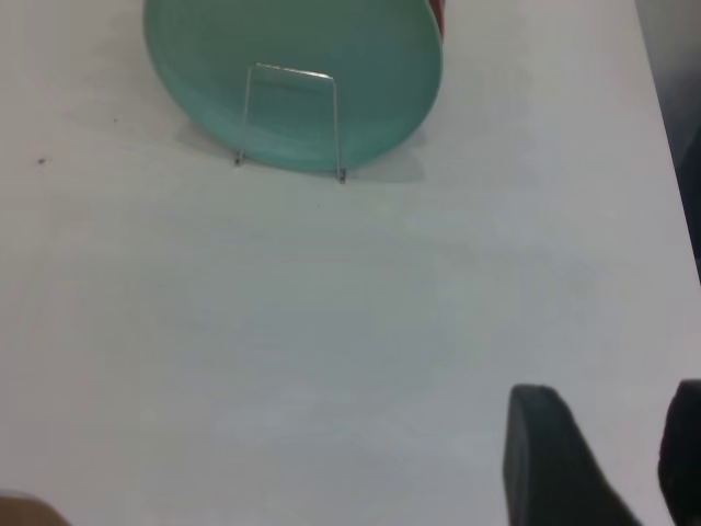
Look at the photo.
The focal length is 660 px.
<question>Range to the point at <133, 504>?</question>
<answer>roughly 40.1 centimeters</answer>
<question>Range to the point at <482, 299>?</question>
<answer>roughly 49.4 centimeters</answer>
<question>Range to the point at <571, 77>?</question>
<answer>roughly 62.1 centimeters</answer>
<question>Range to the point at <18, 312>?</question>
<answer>roughly 45.6 centimeters</answer>
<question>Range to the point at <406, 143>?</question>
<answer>roughly 56.4 centimeters</answer>
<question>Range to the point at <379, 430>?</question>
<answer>roughly 43.7 centimeters</answer>
